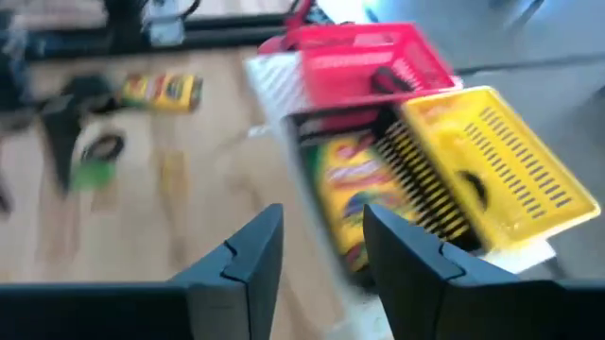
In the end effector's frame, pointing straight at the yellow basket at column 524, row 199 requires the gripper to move down.
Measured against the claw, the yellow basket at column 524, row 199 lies right.
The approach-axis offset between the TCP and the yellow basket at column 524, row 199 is 7 in.
